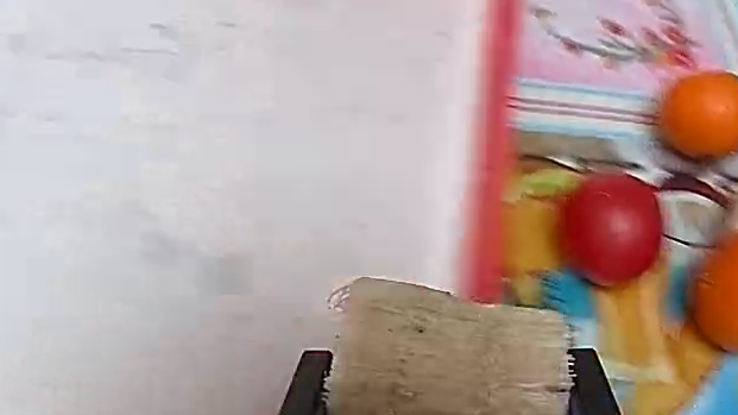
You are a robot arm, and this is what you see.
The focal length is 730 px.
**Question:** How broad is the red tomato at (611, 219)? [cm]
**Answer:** 2.9

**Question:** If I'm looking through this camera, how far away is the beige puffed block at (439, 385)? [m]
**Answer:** 0.104

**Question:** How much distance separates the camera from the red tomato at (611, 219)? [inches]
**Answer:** 7.8

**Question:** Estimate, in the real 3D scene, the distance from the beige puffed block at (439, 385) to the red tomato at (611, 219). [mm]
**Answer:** 106

